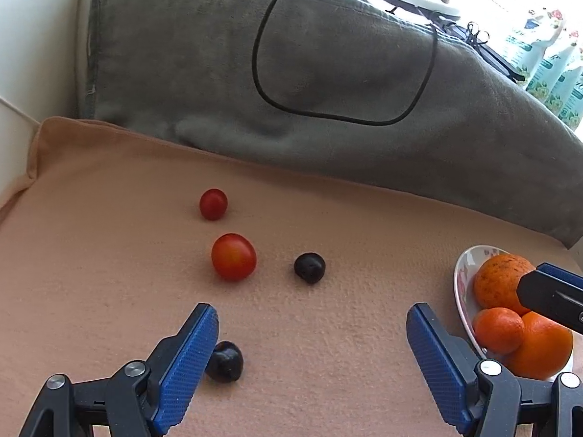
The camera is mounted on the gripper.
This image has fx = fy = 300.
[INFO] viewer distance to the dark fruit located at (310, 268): 22.4 cm
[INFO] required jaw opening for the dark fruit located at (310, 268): 2.4 cm
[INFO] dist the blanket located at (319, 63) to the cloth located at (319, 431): 27.5 cm
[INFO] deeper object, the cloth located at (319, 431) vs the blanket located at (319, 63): the blanket
